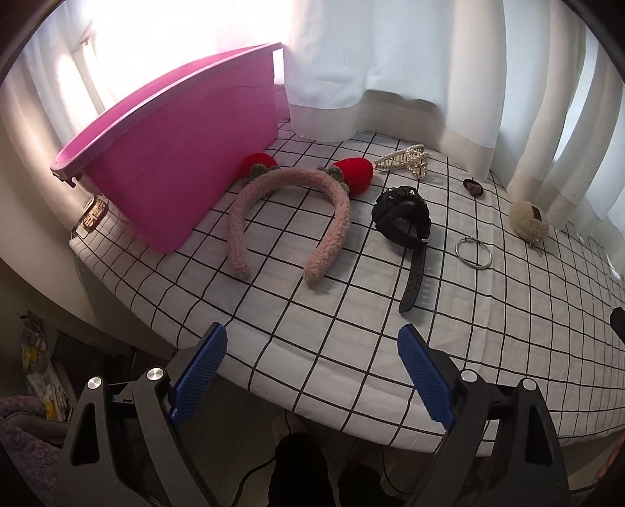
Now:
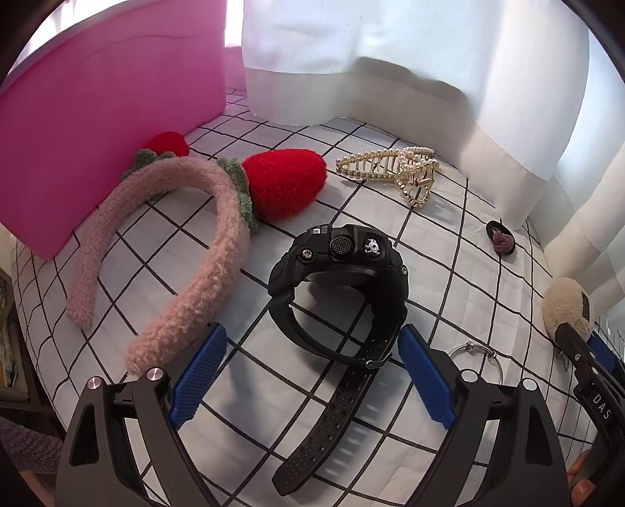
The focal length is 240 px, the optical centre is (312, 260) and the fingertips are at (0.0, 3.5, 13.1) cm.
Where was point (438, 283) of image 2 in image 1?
[442, 213]
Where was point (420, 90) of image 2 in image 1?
[407, 107]
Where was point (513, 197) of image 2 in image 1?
[476, 163]
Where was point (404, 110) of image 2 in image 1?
[400, 121]
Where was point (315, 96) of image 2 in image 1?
[344, 121]
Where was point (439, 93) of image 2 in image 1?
[420, 107]
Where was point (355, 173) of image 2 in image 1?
[384, 167]
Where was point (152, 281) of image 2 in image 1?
[294, 237]
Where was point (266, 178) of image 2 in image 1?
[349, 174]
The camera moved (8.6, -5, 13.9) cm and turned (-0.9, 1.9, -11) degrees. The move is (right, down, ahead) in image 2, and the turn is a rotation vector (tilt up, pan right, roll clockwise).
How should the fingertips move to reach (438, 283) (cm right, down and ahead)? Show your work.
Match in image 1: (442, 213)
Lens distortion: too large to triangulate
Depth by eye ~ 14.8 cm
Right of the camera ~ 8.6 cm
Down from the camera ~ 1.6 cm
From the fingertips = (right, down, depth) - fingertips = (8.6, 1.6, 14.8) - (0.0, 3.5, 13.1) = (8.6, -1.9, 1.7) cm
Would closing now pinch that exact spot? no
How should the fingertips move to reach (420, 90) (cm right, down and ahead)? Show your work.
Match in image 1: (407, 107)
Lens distortion: large, but it mostly cancels out here
Corrected for the turn = (407, 107) rotated by (0.9, -1.9, 11) degrees = (426, 124)
Shift in y = 124 - 90 = 34 px
Pixels from centre = 124 - 260 = -136 px
Depth = (focal length * move down - pixels from centre * move ahead) / shift = (240 * (-5) - (-136) * 13.9) / 34 = (-1200 - (-1890.4)) / 34 = 690.4 / 34 = 20.3 cm
Right of the camera ~ 12.3 cm
Down from the camera ~ -19.6 cm
From the fingertips = (right, down, depth) - fingertips = (12.3, -19.6, 20.3) - (0.0, 3.5, 13.1) = (12.3, -23.1, 7.2) cm
Would closing now pinch that exact spot? no
